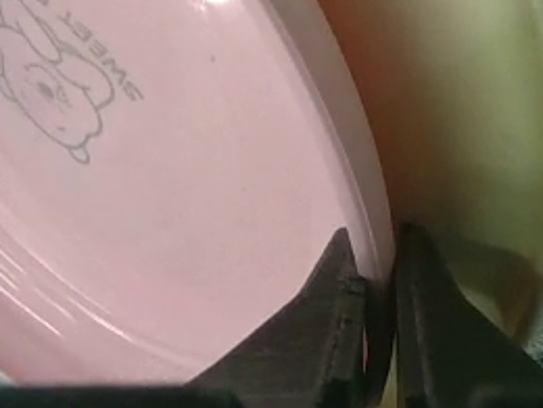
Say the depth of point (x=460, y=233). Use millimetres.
Maybe 137 mm.
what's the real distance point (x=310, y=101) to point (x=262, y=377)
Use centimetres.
That's roughly 4.0 cm.
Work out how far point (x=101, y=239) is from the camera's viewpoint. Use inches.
About 8.5 in from the camera.
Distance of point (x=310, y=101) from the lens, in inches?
Its depth is about 4.3 in.
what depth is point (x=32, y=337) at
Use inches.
Around 9.6 in.
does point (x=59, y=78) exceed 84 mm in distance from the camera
Yes.
